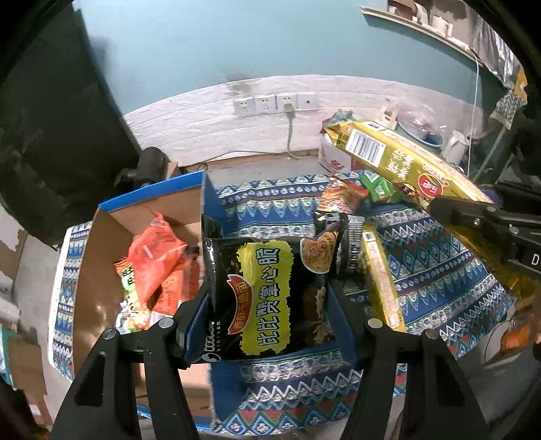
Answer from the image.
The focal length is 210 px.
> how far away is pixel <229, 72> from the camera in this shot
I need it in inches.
23.9 in.
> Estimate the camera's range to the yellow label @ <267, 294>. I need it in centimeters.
10.0 cm.
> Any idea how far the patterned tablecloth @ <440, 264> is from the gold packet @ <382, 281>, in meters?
0.165 m.
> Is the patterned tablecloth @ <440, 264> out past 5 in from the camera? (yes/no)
Yes.
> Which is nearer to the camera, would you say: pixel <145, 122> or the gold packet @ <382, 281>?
The gold packet @ <382, 281>.
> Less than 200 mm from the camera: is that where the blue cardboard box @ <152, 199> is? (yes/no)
No.
